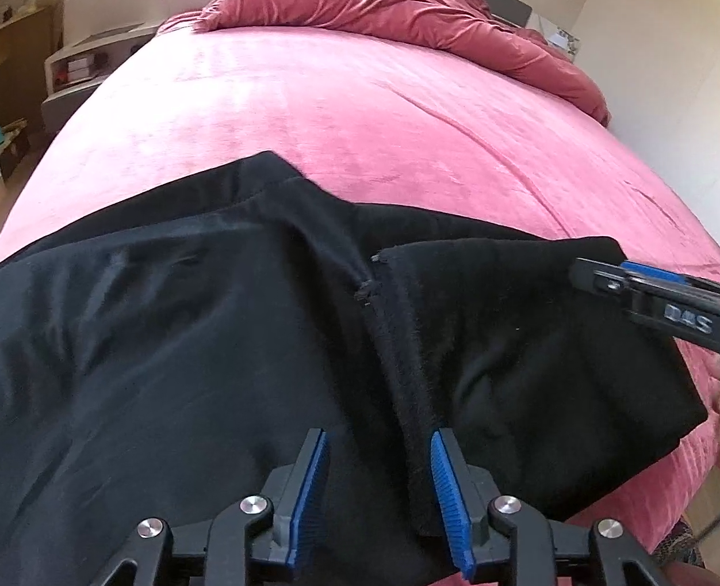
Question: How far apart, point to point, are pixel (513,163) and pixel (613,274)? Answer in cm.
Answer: That's roughly 28.8 cm.

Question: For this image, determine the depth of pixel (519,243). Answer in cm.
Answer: Somewhere near 21.6 cm.

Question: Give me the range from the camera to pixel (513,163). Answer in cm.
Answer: Maybe 40.4 cm.

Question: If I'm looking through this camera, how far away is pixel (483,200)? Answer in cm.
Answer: 32.4 cm from the camera.

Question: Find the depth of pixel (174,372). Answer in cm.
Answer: Approximately 16.2 cm.

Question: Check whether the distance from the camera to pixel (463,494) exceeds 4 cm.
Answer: yes

